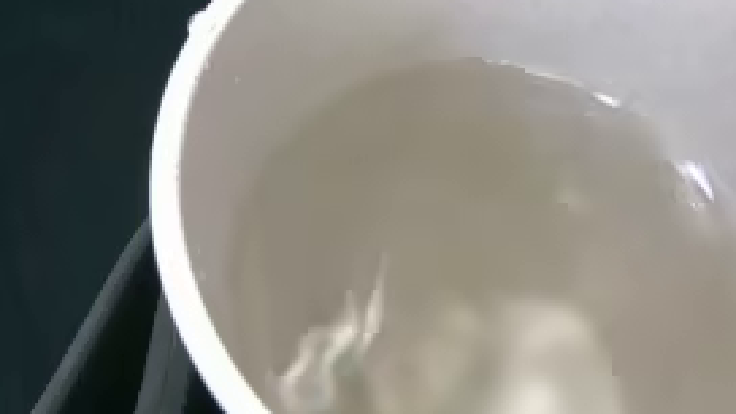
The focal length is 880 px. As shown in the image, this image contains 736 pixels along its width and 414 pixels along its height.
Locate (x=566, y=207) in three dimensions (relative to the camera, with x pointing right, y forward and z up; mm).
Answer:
(31, 132, 0)

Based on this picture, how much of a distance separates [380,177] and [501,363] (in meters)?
0.036

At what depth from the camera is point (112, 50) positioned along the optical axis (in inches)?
12.15

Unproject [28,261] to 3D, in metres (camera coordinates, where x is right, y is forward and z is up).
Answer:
(-0.098, 0.259, -0.016)

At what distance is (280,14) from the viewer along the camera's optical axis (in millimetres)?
99

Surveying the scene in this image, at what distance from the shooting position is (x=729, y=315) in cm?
11.4

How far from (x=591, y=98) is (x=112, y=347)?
0.235ft

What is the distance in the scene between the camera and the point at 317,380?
128 mm

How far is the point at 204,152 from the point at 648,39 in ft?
0.194

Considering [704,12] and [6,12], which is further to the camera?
[6,12]

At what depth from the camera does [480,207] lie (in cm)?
13.5

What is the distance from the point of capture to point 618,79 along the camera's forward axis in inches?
4.66

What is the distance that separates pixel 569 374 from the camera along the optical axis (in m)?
0.133

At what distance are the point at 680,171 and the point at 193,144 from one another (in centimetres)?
6.8

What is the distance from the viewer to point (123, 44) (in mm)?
310

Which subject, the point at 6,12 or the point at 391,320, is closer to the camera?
the point at 391,320

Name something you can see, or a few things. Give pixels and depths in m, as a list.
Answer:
- tumbler [250, 69]: 0.099 m

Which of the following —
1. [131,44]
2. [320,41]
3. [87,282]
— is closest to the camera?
[320,41]
